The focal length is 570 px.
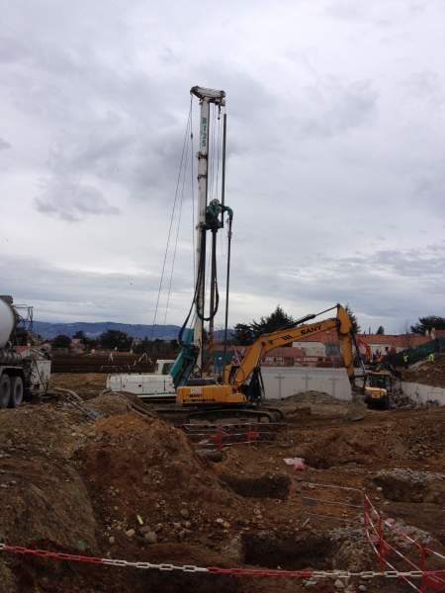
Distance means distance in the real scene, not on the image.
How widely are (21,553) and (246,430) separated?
13.8 m

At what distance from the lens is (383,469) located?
15.2m

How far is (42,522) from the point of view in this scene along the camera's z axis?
7566 millimetres

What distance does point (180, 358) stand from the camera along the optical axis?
885 inches

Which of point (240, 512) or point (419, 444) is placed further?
point (419, 444)

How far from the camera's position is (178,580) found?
8570mm

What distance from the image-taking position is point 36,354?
2027 centimetres

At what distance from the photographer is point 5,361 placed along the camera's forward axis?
17.2 meters

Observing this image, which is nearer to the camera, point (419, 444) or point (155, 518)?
point (155, 518)

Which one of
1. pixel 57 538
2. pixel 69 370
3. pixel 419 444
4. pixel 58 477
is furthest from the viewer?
pixel 69 370

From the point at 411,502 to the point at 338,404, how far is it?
644 inches

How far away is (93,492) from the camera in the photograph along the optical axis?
1007 cm

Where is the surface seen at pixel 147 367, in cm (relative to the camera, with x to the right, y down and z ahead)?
(-556, 526, 4275)

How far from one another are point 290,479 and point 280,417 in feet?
28.9

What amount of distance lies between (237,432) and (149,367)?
77.4 feet

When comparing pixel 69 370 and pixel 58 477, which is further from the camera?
pixel 69 370

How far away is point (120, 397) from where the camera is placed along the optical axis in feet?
60.7

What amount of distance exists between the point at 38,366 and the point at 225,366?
7.46 m

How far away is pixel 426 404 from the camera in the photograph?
29938 millimetres

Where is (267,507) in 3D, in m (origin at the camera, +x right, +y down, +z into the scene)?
(0.89, 4.19, 11.39)

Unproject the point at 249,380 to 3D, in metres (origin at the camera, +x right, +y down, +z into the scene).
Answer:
(1.09, 3.34, 22.94)

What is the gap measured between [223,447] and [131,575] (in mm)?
8785

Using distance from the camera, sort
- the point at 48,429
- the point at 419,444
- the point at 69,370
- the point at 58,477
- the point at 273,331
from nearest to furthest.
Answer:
the point at 58,477
the point at 48,429
the point at 419,444
the point at 273,331
the point at 69,370
